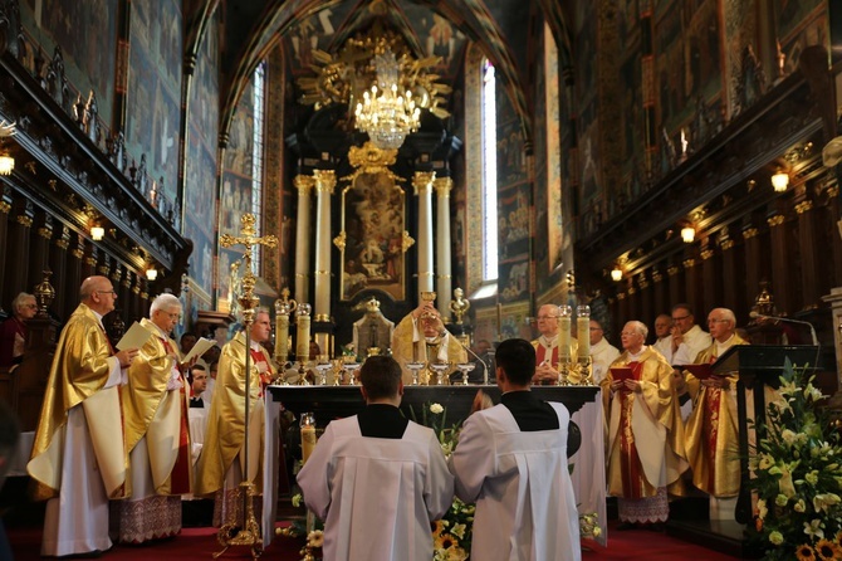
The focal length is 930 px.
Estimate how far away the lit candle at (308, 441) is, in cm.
615.2
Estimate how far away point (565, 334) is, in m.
6.664
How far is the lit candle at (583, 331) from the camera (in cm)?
665.6
